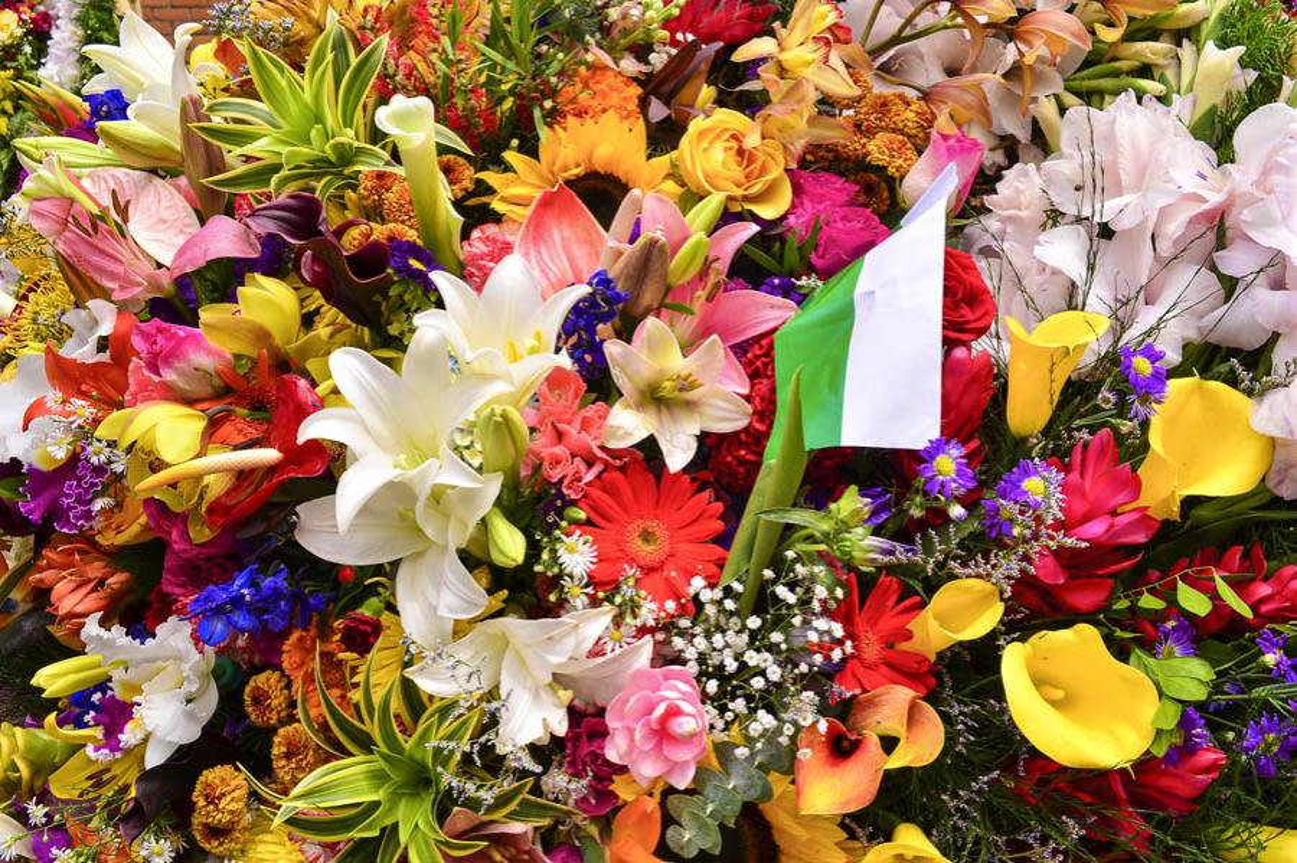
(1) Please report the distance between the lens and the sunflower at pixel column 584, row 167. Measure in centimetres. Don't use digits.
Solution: ninety-eight centimetres
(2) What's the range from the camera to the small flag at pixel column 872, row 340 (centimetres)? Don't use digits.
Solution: seventy-three centimetres
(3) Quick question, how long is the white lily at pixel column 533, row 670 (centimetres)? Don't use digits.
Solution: fifteen centimetres
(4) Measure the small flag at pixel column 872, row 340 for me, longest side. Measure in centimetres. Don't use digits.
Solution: eighteen centimetres
